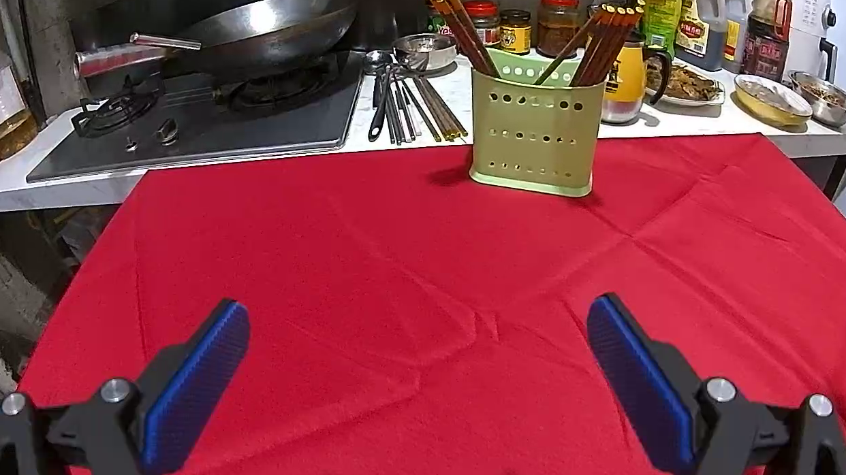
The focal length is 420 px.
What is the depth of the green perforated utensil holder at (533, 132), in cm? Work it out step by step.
True size ≈ 13.1 cm
Opposite edges: (472, 115), (597, 131)
Apparent size = √((597 - 472)² + (131 - 115)²) = 126 px
Distance from the camera = focal length × true size / apparent size = 420 × 13.1 / 126 = 43.7 cm
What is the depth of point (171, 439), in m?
0.061
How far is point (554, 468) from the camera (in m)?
0.215
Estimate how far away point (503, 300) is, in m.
0.336
